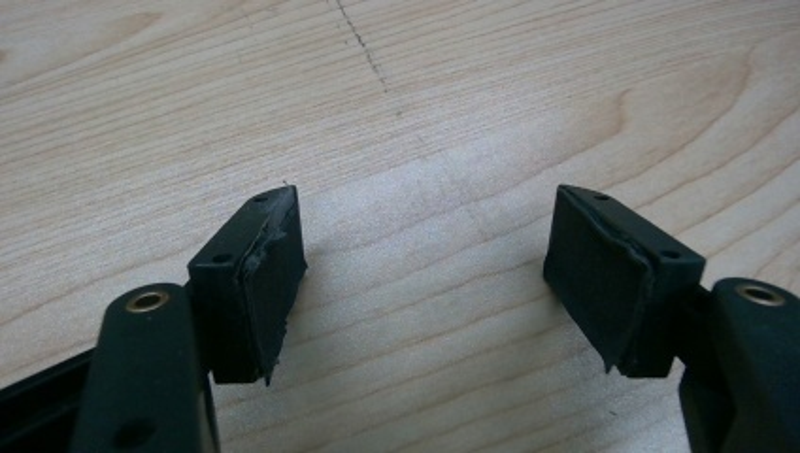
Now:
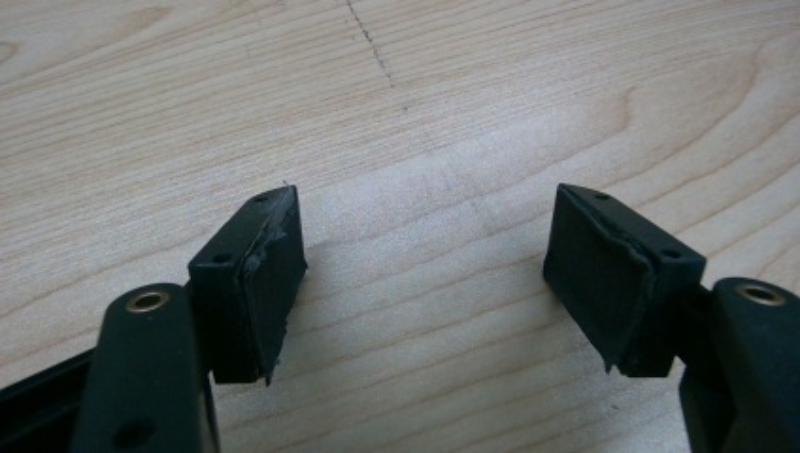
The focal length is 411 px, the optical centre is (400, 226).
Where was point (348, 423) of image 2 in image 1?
[345, 434]
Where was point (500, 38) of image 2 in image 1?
[494, 42]
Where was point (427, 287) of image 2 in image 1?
[423, 294]
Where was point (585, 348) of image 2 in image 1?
[583, 353]
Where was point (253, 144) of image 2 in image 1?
[246, 151]
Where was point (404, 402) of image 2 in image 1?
[402, 412]
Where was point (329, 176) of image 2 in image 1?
[323, 183]
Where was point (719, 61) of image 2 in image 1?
[712, 63]
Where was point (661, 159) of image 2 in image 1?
[655, 162]
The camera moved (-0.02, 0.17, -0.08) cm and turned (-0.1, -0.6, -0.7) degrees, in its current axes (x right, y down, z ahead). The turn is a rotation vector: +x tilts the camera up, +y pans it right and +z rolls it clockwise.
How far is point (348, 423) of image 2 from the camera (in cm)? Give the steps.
Match in image 1: (345, 434)
Lens distortion: small
Without the rotation = (345, 434) rotated by (0.1, 0.6, 0.7) degrees = (347, 432)
Shift in y = 432 - 423 = 9 px, too small to triangulate
Estimated depth ≈ 9.1 cm
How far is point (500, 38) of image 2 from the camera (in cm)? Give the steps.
Match in image 1: (494, 42)
Lens distortion: small
Without the rotation = (494, 42) rotated by (0.1, 0.6, 0.7) degrees = (501, 42)
Shift in y = 42 - 38 = 4 px, too small to triangulate
Estimated depth ≈ 14.5 cm
